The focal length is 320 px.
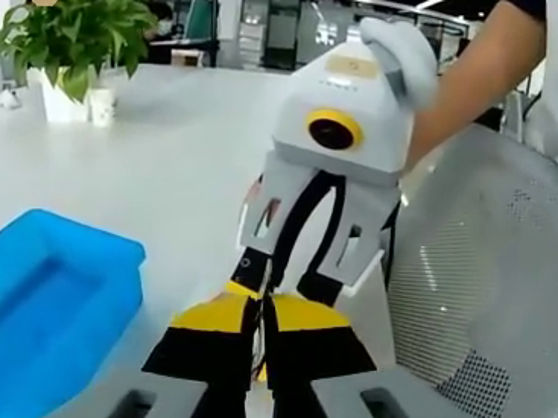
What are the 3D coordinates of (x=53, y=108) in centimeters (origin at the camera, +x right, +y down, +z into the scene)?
(-48.9, -19.8, 54.9)

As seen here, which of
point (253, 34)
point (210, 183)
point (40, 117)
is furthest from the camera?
point (253, 34)

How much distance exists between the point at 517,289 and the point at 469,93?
0.163 m

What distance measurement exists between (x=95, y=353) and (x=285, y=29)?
5.545m

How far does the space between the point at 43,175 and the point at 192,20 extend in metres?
1.490

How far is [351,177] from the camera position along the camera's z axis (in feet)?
0.590

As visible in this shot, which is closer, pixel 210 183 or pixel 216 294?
pixel 216 294

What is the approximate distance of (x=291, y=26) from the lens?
4756 millimetres

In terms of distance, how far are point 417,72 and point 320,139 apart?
6.0cm

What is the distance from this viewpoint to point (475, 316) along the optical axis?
0.707ft

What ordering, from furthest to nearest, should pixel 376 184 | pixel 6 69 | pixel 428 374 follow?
pixel 6 69
pixel 428 374
pixel 376 184

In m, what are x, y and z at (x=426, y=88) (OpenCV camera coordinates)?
(0.075, -0.056, 0.140)

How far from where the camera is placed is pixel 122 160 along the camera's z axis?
17.81 inches

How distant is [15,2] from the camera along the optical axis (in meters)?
1.716

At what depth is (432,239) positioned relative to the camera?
0.282 meters

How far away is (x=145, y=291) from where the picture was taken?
0.797 feet

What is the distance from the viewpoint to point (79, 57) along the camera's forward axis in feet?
1.530

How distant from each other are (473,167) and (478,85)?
0.079m

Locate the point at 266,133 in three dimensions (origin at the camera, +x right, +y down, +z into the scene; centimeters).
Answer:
(-2.5, -15.7, 65.2)

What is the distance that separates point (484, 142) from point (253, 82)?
1162 millimetres

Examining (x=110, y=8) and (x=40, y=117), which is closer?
(x=110, y=8)

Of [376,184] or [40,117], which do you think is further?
[40,117]

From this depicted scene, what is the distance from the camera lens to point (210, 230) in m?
0.335
